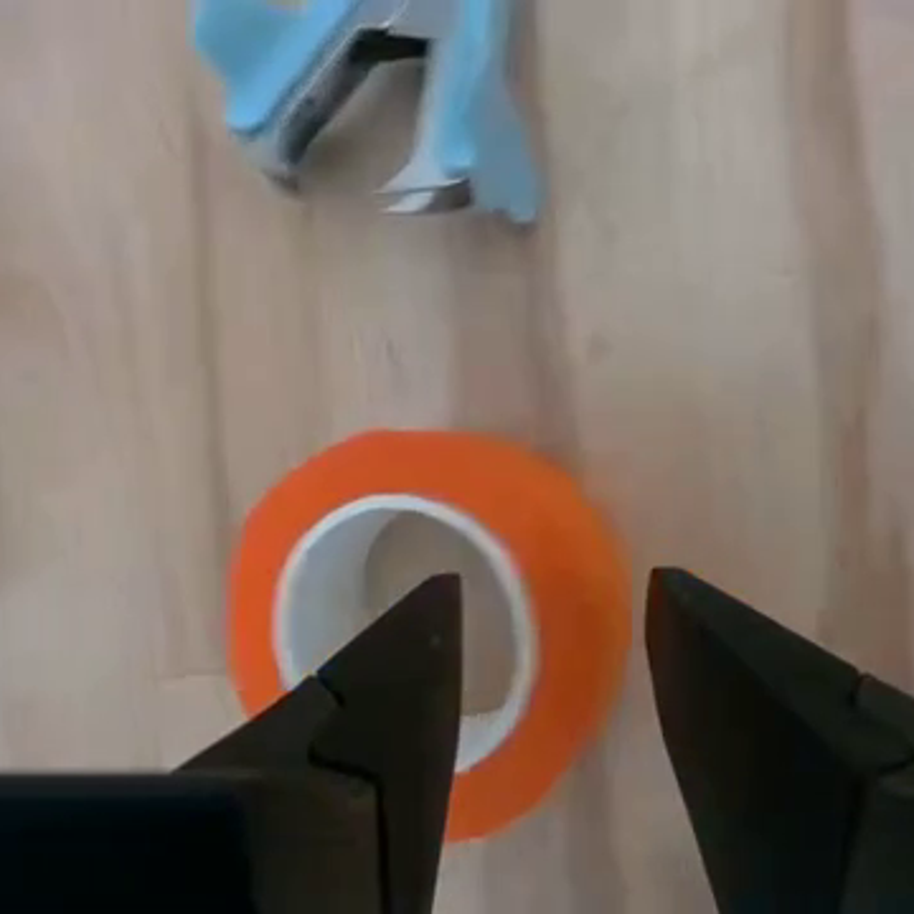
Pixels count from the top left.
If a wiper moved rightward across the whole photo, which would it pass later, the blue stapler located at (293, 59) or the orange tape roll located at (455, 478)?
The orange tape roll.
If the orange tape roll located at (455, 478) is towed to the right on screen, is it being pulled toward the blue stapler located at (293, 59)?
No.
